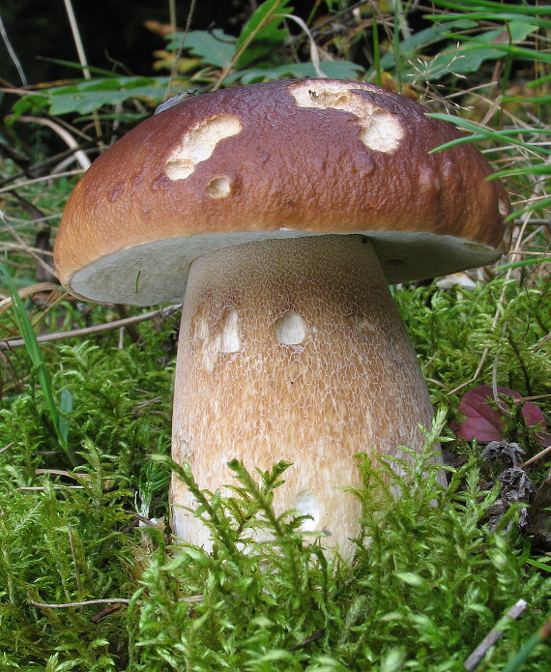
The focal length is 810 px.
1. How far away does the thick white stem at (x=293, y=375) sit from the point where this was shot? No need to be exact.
24 centimetres
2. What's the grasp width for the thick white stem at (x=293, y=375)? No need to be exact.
8 centimetres
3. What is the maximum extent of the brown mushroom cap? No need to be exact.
12 centimetres
